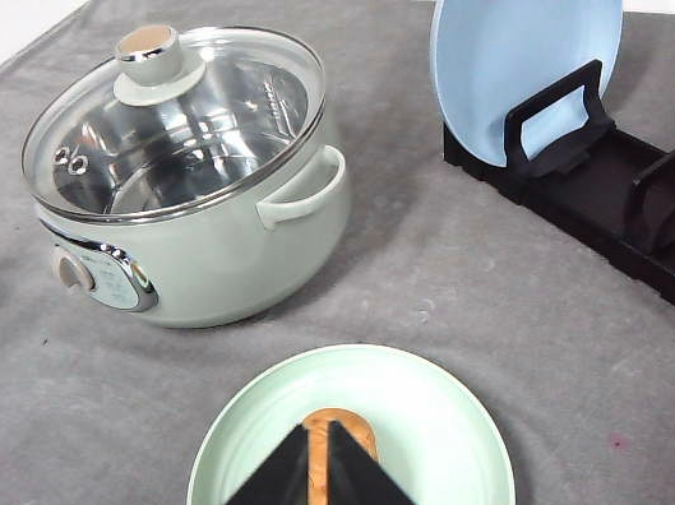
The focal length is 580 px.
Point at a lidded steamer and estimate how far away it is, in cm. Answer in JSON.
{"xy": [203, 203], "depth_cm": 38.0}
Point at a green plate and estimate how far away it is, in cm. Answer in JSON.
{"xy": [433, 420], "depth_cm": 38.6}
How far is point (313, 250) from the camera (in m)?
0.45
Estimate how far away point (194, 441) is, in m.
0.42
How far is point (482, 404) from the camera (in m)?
0.40
